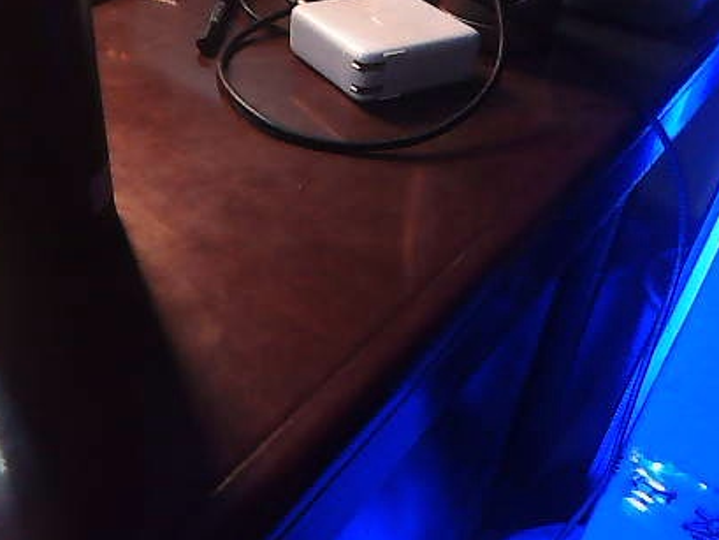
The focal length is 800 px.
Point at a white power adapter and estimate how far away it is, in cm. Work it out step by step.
Position in the image: (380, 46)
Endpoints: (299, 57), (475, 31)
Apparent span = sqrt((475 - 299)^2 + (57 - 31)^2) = 178 px
Actual span ≈ 9.7 cm
Distance from the camera = focal length * actual span / apparent span = 800 * 9.7 / 178 = 43.6 cm
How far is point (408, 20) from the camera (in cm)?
43.7
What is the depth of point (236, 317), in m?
0.276
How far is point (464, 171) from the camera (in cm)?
36.7
